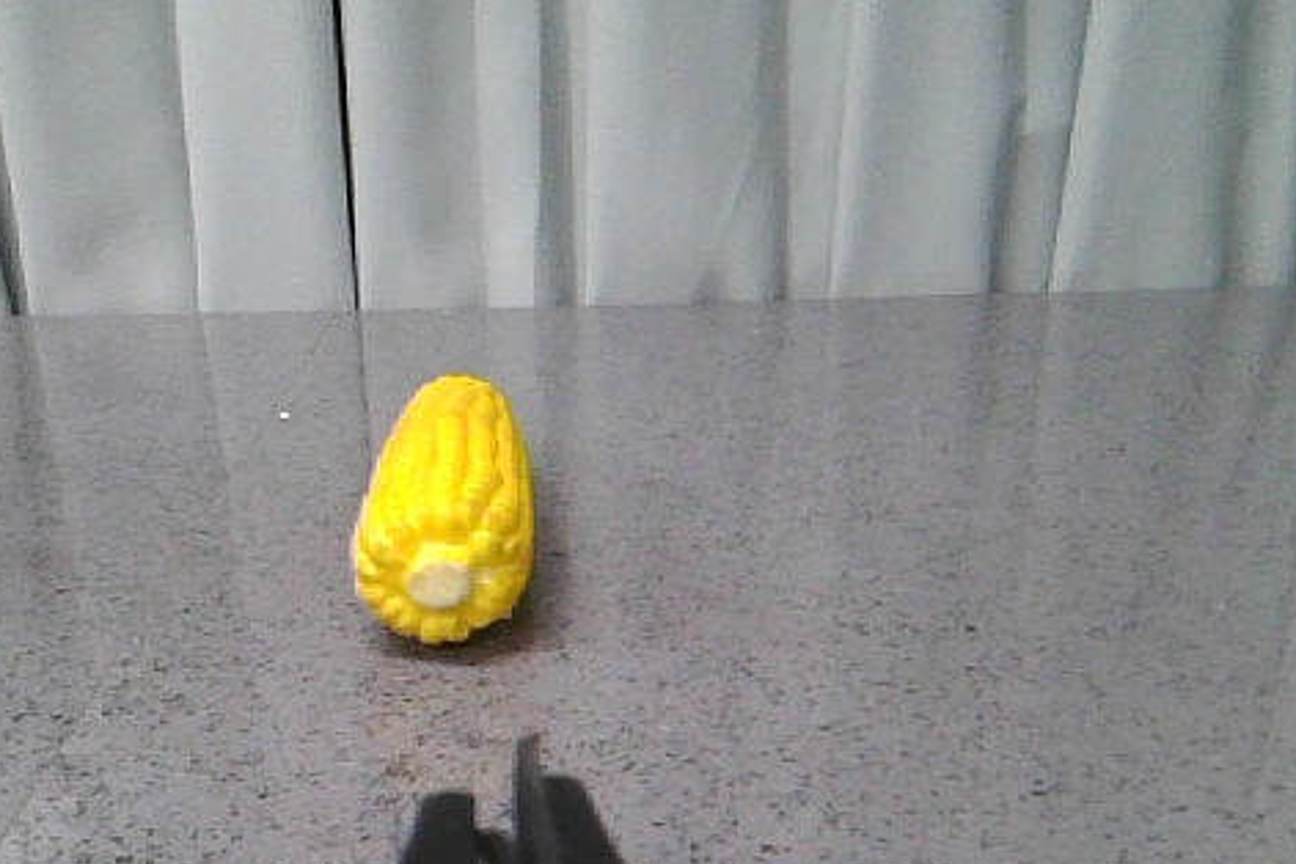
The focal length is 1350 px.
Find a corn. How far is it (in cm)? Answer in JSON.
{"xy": [444, 529], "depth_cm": 35.8}
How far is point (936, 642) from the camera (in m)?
0.37
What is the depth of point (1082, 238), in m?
0.75
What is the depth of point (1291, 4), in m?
0.70
